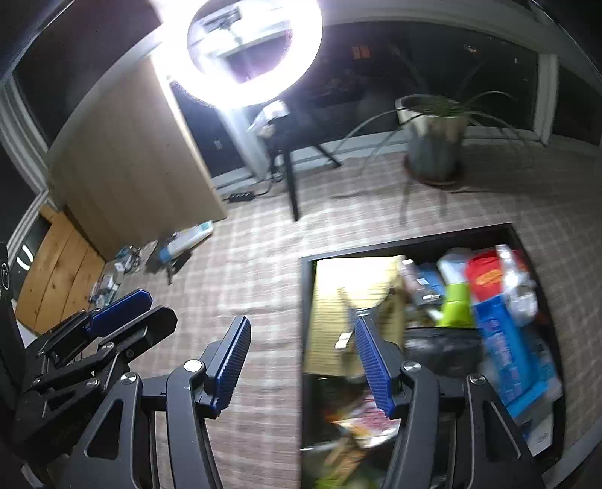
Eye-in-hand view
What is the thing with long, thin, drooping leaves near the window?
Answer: A potted plant
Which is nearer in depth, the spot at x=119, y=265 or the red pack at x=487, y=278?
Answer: The red pack at x=487, y=278.
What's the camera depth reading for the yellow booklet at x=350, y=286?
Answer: Around 23.0 centimeters.
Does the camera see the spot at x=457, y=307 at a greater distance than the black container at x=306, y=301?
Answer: No.
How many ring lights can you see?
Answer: I can see one ring light.
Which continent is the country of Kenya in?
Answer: Kenya is in Africa.
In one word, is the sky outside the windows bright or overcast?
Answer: Dark
